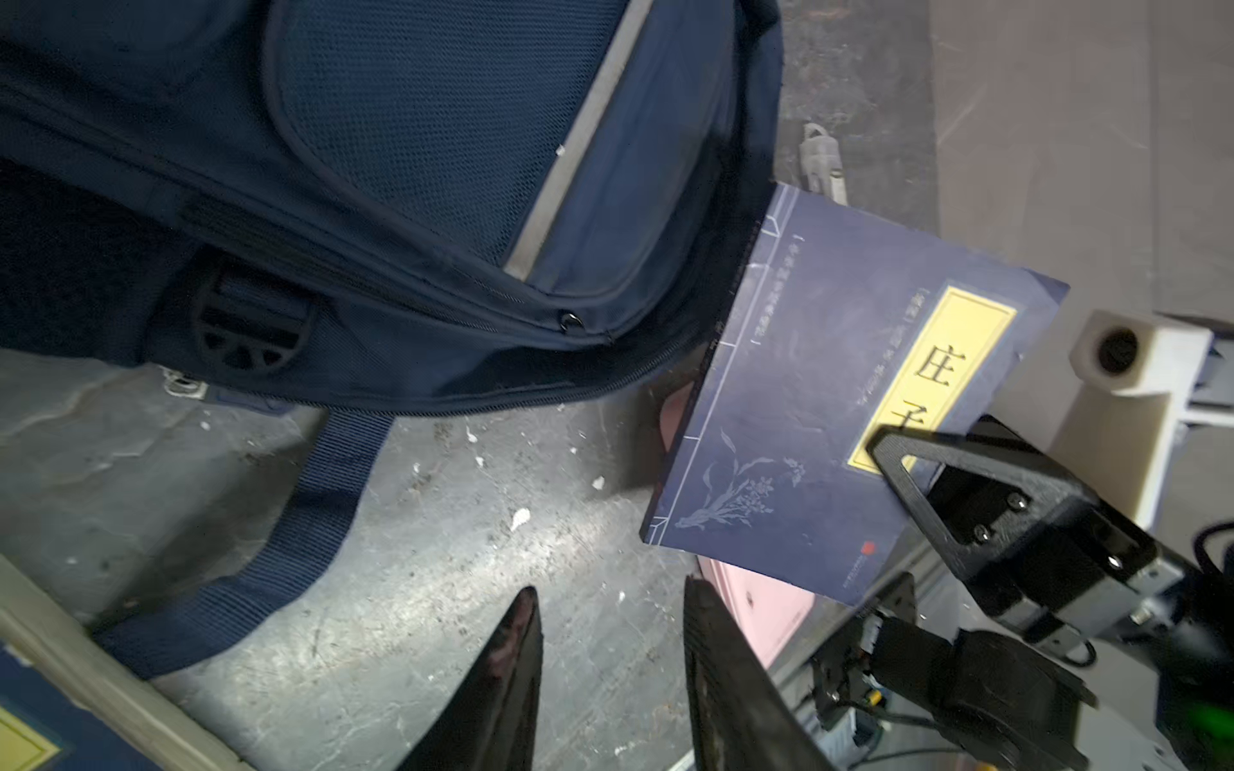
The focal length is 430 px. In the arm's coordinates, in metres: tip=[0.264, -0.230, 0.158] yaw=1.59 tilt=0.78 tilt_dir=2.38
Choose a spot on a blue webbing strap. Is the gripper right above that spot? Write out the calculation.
Blue webbing strap: pixel (160, 640)
Going straight down, the gripper lands at: (441, 494)
Offset right in the picture ≈ -0.094 m
Offset up in the picture ≈ -0.032 m
Picture right, in the arm's axes = (cos(yaw), sin(yaw)) = (cos(1.59), sin(1.59)) = (-0.019, 1.000)
Picture up, in the arm's axes = (-sin(yaw), cos(yaw)) = (-1.000, -0.019)
Move = offset right × picture right + offset up × picture up = -0.094 × (-0.019, 1.000) + (-0.032) × (-1.000, -0.019) = (0.034, -0.093) m
Target = tip + move = (0.264, -0.230) + (0.034, -0.093) = (0.298, -0.323) m
Length of the move = √(0.034² + (-0.093)²) = 0.099 m
Lined up (within 0.02 m)? 0.099 ≥ 0.02, so no
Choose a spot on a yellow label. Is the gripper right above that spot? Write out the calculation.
Yellow label: pixel (966, 325)
Going straight down, the gripper lands at: (441, 494)
Offset right in the picture ≈ 0.183 m
Offset up in the picture ≈ 0.073 m
Picture right, in the arm's axes = (cos(yaw), sin(yaw)) = (cos(1.59), sin(1.59)) = (-0.019, 1.000)
Picture up, in the arm's axes = (-sin(yaw), cos(yaw)) = (-1.000, -0.019)
Move = offset right × picture right + offset up × picture up = 0.183 × (-0.019, 1.000) + 0.073 × (-1.000, -0.019) = (-0.076, 0.182) m
Target = tip + move = (0.264, -0.230) + (-0.076, 0.182) = (0.188, -0.048) m
Length of the move = √((-0.076)² + 0.182²) = 0.197 m
Lined up (within 0.02 m)? 0.197 ≥ 0.02, so no
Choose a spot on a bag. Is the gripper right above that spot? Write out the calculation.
Bag: pixel (430, 207)
Going straight down, the gripper lands at: (441, 494)
Offset right in the picture ≈ -0.021 m
Offset up in the picture ≈ 0.109 m
Picture right, in the arm's axes = (cos(yaw), sin(yaw)) = (cos(1.59), sin(1.59)) = (-0.019, 1.000)
Picture up, in the arm's axes = (-sin(yaw), cos(yaw)) = (-1.000, -0.019)
Move = offset right × picture right + offset up × picture up = -0.021 × (-0.019, 1.000) + 0.109 × (-1.000, -0.019) = (-0.109, -0.023) m
Target = tip + move = (0.264, -0.230) + (-0.109, -0.023) = (0.155, -0.253) m
Length of the move = √((-0.109)² + (-0.023)²) = 0.111 m
Lined up (within 0.02 m)? 0.111 ≥ 0.02, so no
